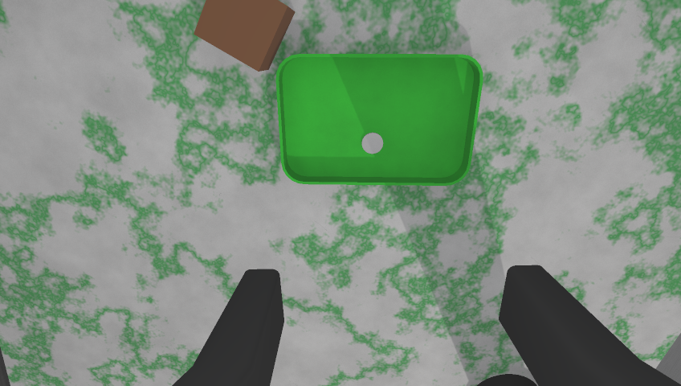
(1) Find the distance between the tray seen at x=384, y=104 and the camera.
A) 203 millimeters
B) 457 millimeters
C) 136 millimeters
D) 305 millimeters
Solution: D) 305 millimeters
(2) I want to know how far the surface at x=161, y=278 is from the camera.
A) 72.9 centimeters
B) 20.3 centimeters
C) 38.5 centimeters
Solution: C) 38.5 centimeters
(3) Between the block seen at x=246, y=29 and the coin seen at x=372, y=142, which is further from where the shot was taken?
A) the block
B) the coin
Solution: B) the coin
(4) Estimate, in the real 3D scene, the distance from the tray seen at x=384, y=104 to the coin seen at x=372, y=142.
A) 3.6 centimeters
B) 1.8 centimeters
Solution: A) 3.6 centimeters
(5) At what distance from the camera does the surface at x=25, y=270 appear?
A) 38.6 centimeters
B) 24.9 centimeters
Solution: A) 38.6 centimeters
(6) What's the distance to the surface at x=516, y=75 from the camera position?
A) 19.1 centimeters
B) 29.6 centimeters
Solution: B) 29.6 centimeters
